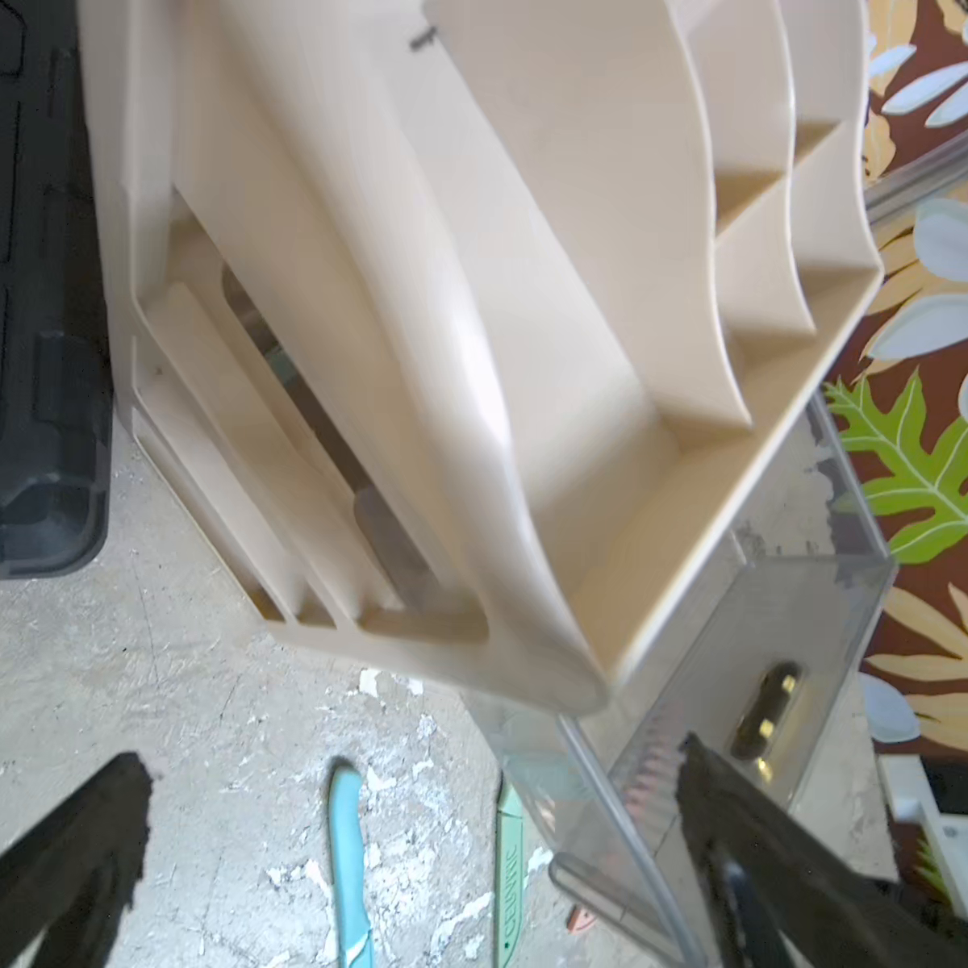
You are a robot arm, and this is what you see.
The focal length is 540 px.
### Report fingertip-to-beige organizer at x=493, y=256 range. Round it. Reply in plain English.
0.12 m.

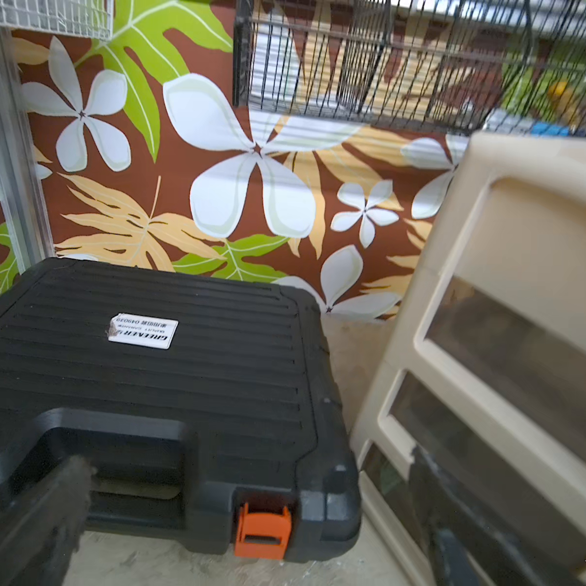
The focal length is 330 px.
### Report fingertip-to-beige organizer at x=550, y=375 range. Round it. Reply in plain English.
0.17 m.

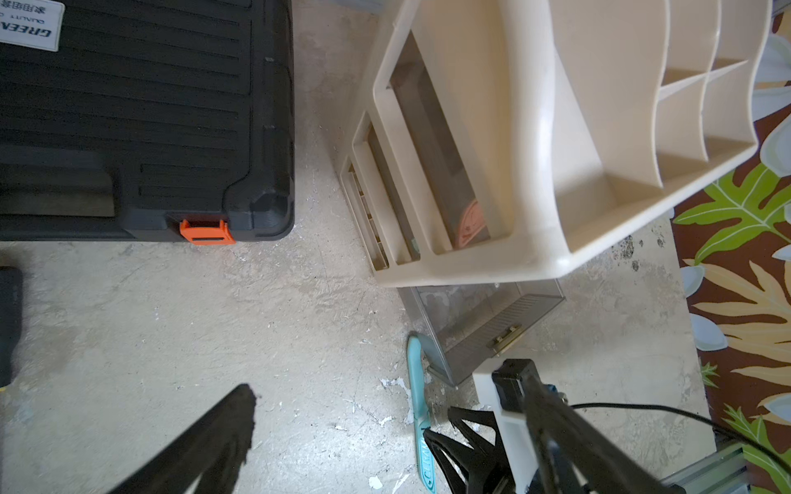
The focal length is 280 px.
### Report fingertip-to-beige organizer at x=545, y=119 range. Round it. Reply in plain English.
0.11 m.

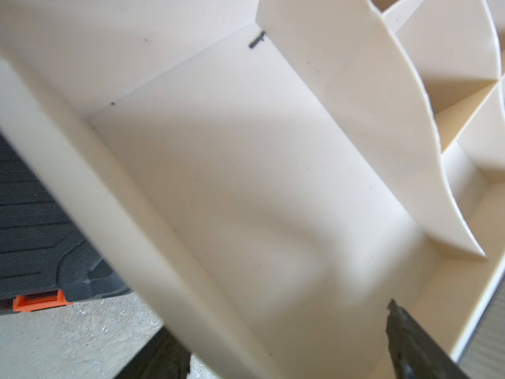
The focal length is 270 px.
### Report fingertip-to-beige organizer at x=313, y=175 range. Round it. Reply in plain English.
0.05 m.

